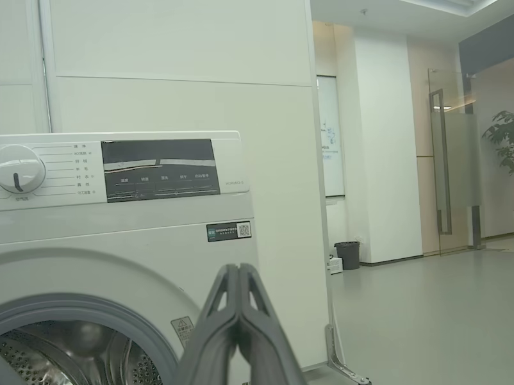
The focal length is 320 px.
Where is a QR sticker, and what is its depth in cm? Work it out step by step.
Pixel: (229, 231)
Opposite edges: (207, 233), (250, 228)
Size in the image = sqrt((250 - 207)**2 + (233 - 228)**2) = 43 px
True size ~ 5.8 cm
Depth = focal length * true size / size in the image = 320 * 5.8 / 43 = 43.2 cm
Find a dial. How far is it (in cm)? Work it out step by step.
Pixel: (17, 168)
Opposite edges: (0, 186), (34, 152)
Size in the image = sqrt((34 - 0)**2 + (186 - 152)**2) = 48 px
True size ~ 4.7 cm
Depth = focal length * true size / size in the image = 320 * 4.7 / 48 = 31.3 cm
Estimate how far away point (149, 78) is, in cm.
87.3
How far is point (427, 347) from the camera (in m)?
1.466
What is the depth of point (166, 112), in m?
0.913
